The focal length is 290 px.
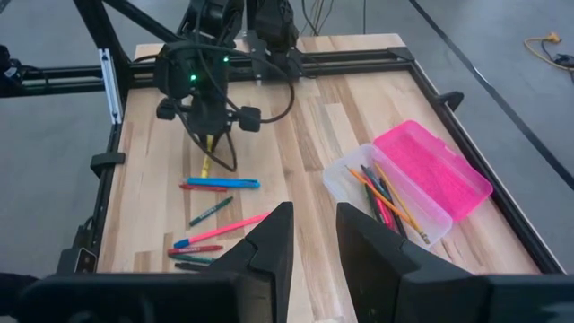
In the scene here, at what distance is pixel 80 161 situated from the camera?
1583 millimetres

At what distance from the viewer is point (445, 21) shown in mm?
2838

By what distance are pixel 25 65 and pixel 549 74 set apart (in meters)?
3.323

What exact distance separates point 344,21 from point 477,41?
1.229 meters

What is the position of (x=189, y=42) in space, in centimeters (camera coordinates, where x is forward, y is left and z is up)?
(41.1, 13.8, 17.1)

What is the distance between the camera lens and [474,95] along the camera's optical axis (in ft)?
7.187

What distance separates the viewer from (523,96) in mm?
2222

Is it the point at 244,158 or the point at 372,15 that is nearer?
the point at 244,158

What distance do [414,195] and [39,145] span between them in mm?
1967

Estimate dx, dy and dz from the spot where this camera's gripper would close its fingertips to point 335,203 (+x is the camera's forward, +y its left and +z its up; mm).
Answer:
(435, -80, -56)

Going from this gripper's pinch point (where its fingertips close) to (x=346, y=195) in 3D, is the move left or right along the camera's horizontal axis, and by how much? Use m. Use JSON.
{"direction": "right", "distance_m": 0.102}

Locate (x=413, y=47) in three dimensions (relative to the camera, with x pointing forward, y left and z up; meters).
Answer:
(2.530, -1.096, 1.014)

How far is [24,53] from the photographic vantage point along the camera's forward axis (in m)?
2.061

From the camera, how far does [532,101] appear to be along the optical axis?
218.5cm

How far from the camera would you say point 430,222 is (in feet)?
1.717

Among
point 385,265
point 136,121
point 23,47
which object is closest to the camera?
point 385,265

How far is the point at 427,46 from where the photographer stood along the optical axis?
2.554 meters

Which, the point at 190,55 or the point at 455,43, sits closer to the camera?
the point at 190,55

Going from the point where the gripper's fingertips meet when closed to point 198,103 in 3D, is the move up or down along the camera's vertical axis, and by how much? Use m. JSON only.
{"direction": "up", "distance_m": 0.117}

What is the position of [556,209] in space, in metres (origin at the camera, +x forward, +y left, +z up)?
(1.640, -1.528, -0.262)

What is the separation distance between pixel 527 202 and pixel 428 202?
1.609 metres

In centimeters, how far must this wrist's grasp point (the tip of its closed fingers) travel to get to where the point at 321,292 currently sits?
39.0

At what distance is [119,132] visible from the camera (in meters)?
0.609

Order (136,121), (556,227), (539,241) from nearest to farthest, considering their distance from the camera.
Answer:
(539,241), (136,121), (556,227)

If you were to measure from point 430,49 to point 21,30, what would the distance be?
3299mm

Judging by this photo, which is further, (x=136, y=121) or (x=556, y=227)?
(x=556, y=227)

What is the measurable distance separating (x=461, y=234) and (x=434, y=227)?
0.182ft
